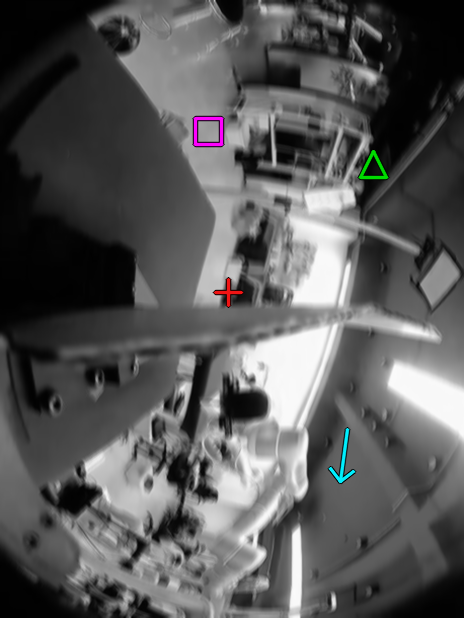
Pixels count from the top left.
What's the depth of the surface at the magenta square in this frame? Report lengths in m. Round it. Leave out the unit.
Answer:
1.7
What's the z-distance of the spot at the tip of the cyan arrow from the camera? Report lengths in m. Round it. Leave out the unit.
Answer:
2.6
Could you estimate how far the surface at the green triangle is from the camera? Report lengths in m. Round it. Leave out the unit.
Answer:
2.8
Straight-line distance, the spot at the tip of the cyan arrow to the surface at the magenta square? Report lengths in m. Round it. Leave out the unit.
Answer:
5.7
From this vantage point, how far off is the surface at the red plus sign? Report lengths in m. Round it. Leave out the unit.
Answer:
4.3
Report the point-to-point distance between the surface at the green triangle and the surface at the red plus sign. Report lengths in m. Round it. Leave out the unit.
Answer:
4.0
